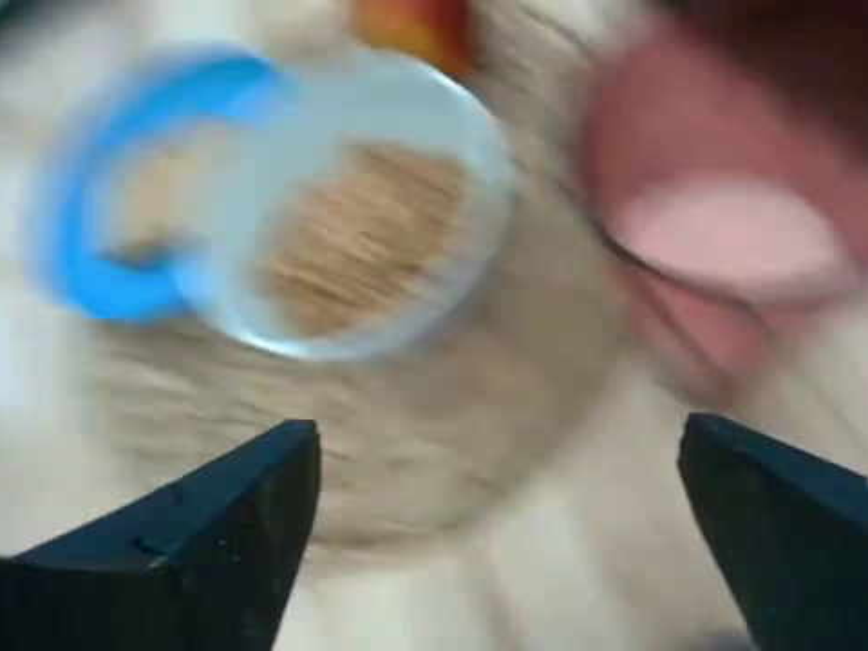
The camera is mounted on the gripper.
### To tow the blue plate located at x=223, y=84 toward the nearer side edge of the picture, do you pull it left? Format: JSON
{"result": "yes"}

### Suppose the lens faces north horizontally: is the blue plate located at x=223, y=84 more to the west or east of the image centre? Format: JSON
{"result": "west"}

